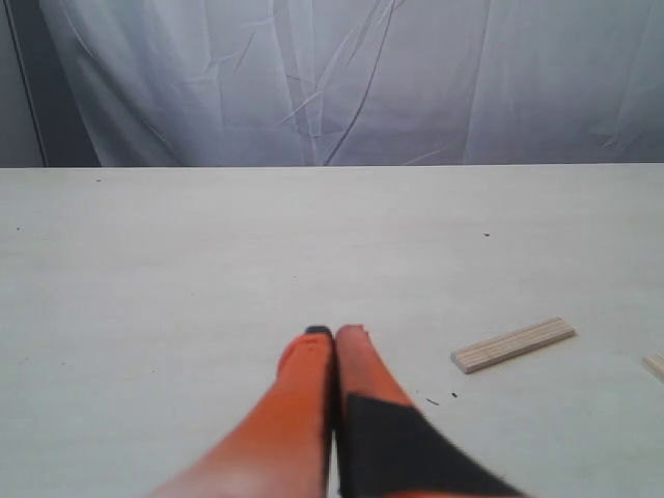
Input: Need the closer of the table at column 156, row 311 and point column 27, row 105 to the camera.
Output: The table at column 156, row 311.
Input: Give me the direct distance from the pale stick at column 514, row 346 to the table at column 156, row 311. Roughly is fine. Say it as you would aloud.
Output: Two hundred eighty-seven millimetres.
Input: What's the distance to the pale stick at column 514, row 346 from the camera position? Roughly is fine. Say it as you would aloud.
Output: Three hundred ninety-eight millimetres.
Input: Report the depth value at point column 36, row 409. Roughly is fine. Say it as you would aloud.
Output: Three hundred thirty-three millimetres.
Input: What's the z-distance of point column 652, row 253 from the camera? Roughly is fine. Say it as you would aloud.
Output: Five hundred thirty-eight millimetres.
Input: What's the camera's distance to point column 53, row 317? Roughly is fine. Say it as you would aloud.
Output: Four hundred ten millimetres.
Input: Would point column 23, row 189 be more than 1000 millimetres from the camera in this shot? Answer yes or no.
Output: No.
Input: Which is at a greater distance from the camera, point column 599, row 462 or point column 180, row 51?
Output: Point column 180, row 51.
